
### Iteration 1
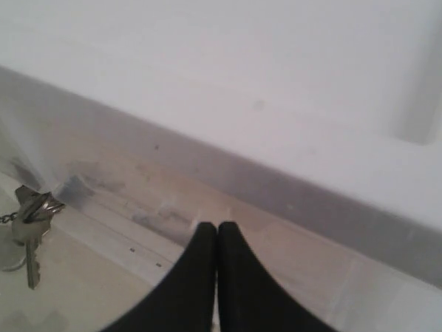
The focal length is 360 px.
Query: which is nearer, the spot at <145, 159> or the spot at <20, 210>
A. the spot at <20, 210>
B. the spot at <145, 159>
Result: B

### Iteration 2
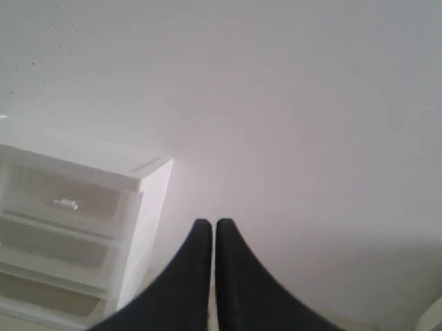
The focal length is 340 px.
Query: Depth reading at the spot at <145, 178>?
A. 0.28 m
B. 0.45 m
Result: B
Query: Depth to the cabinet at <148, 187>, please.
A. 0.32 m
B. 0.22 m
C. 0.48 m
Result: C
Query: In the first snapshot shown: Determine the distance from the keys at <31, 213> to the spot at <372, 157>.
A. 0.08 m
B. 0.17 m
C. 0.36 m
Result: C
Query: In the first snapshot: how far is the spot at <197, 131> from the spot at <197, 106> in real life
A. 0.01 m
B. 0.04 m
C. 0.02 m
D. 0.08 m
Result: A
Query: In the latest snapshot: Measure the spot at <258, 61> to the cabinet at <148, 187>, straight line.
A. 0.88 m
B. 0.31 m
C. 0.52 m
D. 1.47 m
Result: B
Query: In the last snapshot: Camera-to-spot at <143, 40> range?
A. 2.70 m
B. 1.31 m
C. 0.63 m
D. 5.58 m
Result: C
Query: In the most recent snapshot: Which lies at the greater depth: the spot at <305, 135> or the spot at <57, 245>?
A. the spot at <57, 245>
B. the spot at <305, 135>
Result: B
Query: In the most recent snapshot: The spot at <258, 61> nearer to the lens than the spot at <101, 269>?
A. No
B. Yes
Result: A
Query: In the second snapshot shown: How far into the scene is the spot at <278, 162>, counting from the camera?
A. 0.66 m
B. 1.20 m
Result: A
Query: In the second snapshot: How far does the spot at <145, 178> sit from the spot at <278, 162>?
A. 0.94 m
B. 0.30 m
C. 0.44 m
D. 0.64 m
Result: B
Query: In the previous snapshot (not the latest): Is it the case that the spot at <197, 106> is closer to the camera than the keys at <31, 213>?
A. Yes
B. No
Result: A
